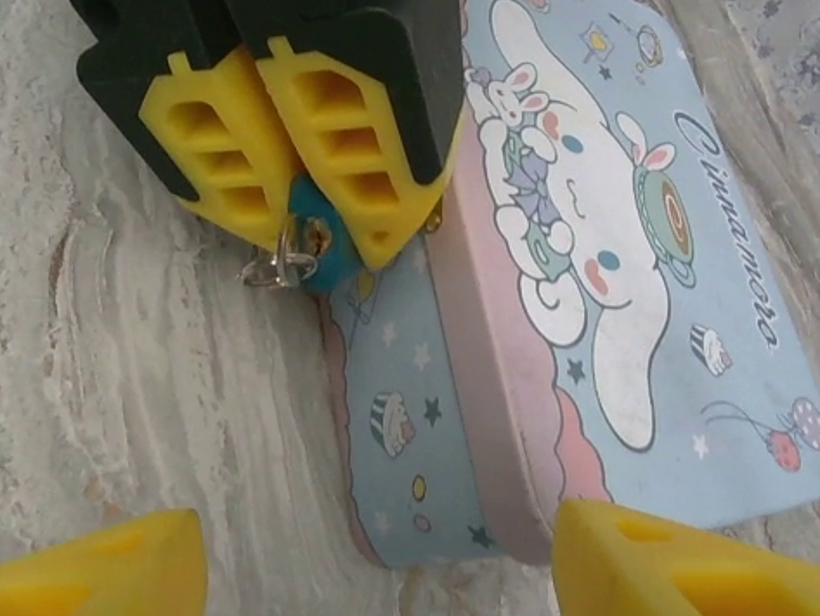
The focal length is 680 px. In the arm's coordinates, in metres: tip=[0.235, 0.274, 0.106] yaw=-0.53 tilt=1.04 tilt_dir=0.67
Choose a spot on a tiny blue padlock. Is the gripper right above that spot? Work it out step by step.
Tiny blue padlock: pixel (309, 242)
Going straight down, the gripper lands at: (180, 584)
Gap right in the image ≈ 0.001 m
Gap up in the image ≈ 0.063 m
Image right, in the arm's axes = (cos(yaw), sin(yaw)) = (cos(-0.53), sin(-0.53)) = (0.863, -0.506)
Image up, in the arm's axes = (-sin(yaw), cos(yaw)) = (0.506, 0.863)
Move = gap right × image right + gap up × image up = 0.001 × (0.863, -0.506) + 0.063 × (0.506, 0.863) = (0.033, 0.054) m
New position = tip + move = (0.235, 0.274) + (0.033, 0.054) = (0.268, 0.328) m
Length of the move = √(0.033² + 0.054²) = 0.063 m
Lined up (within 0.02 m)? 0.063 ≥ 0.02, so no
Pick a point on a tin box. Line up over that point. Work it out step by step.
Tin box: pixel (630, 262)
Going straight down, the gripper lands at: (180, 584)
Gap right in the image ≈ 0.086 m
Gap up in the image ≈ 0.073 m
Image right, in the arm's axes = (cos(yaw), sin(yaw)) = (cos(-0.53), sin(-0.53)) = (0.863, -0.506)
Image up, in the arm's axes = (-sin(yaw), cos(yaw)) = (0.506, 0.863)
Move = gap right × image right + gap up × image up = 0.086 × (0.863, -0.506) + 0.073 × (0.506, 0.863) = (0.111, 0.019) m
New position = tip + move = (0.235, 0.274) + (0.111, 0.019) = (0.346, 0.293) m
Length of the move = √(0.111² + 0.019²) = 0.113 m
Lined up before moving (within 0.02 m)? 0.113 ≥ 0.02, so no
